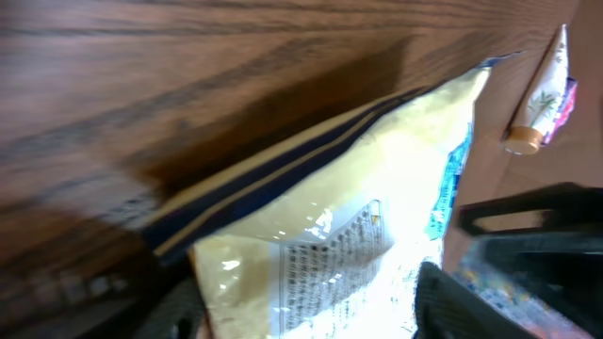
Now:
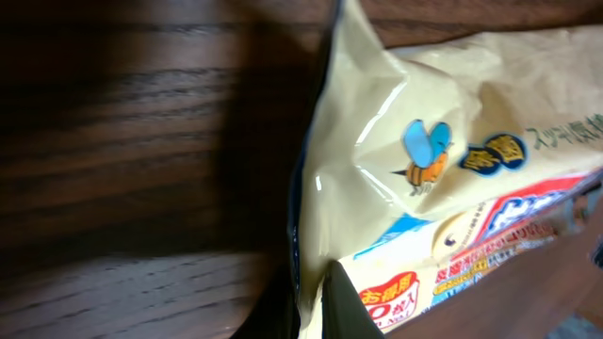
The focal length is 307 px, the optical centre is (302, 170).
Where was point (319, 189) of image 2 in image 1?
moved
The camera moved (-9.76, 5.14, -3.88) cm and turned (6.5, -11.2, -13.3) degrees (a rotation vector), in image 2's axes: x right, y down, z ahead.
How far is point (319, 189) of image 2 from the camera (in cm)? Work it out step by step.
In image 1: it moved, so can't triangulate
Depth ≈ 9.1 cm
